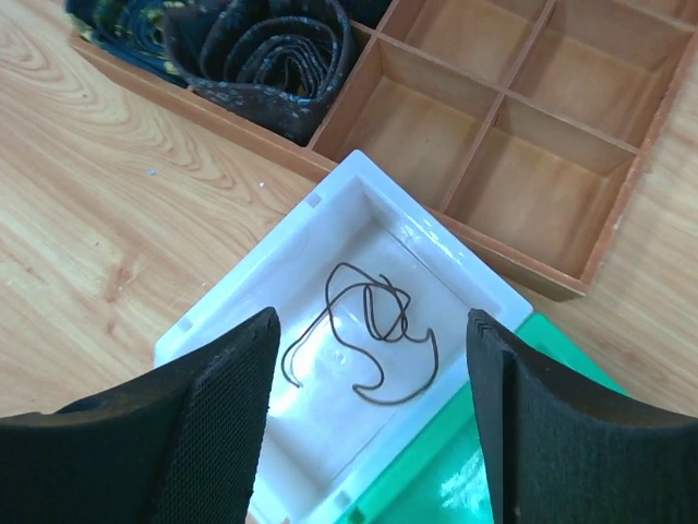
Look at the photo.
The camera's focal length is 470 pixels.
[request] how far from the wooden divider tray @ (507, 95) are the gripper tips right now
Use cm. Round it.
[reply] Something like 18 centimetres.
